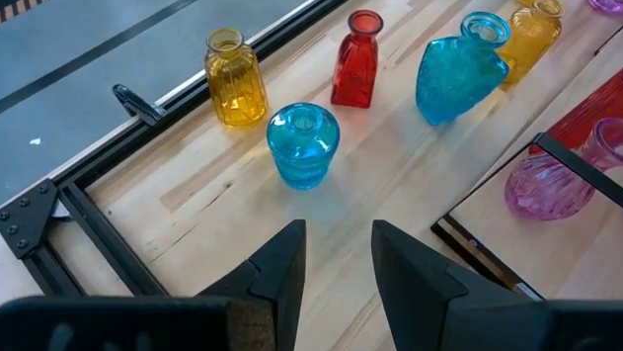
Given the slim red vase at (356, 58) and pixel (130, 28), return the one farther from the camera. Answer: Pixel (130, 28) lies farther out.
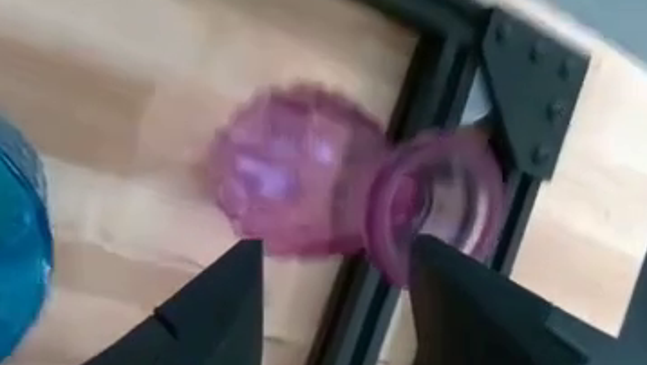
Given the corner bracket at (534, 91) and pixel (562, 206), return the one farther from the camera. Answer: Pixel (562, 206) lies farther out.
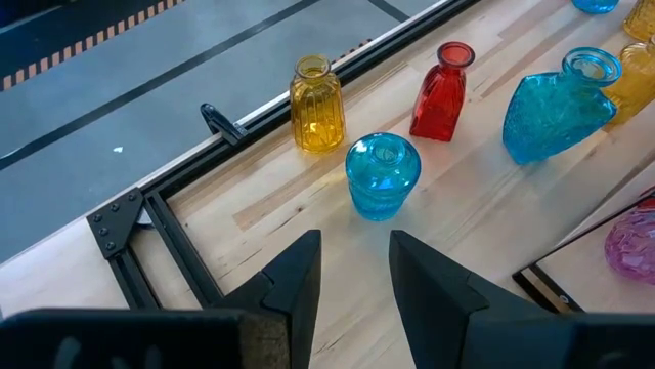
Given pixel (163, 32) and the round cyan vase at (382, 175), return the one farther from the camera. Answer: Pixel (163, 32) lies farther out.
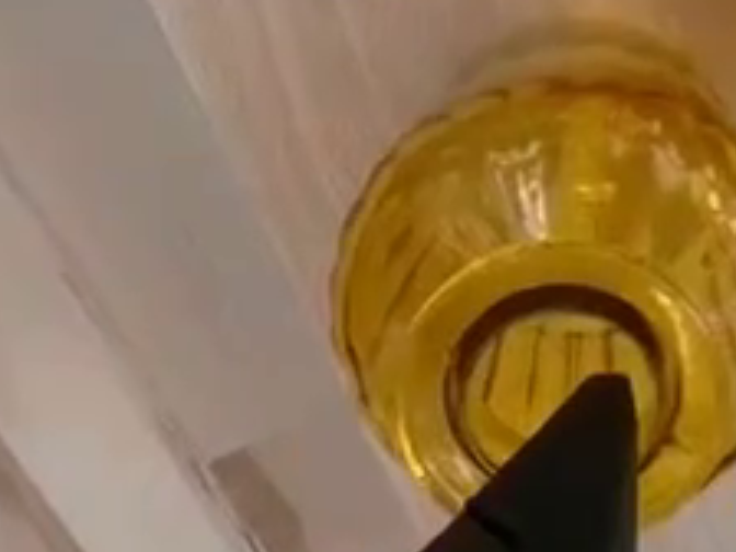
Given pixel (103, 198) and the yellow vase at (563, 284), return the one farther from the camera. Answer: Pixel (103, 198) lies farther out.
